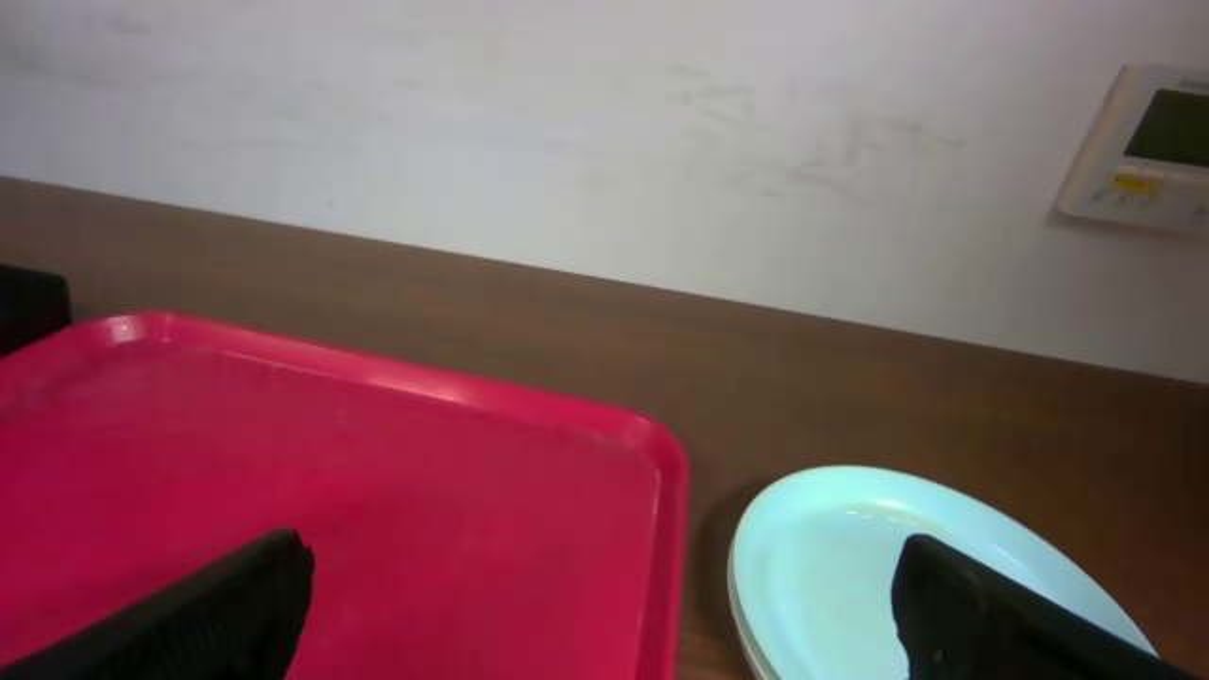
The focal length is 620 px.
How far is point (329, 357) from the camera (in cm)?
42.0
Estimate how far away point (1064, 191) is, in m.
0.538
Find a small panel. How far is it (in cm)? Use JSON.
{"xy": [1147, 140], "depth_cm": 51.1}
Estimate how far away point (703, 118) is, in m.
0.549
